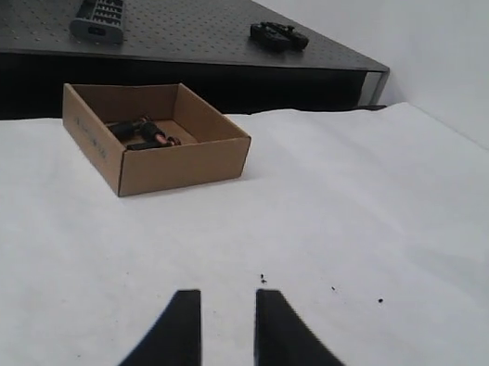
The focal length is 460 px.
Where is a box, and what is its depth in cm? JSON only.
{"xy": [178, 166], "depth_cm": 43.4}
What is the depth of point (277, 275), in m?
0.380
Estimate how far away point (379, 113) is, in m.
0.808
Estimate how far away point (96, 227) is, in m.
0.379
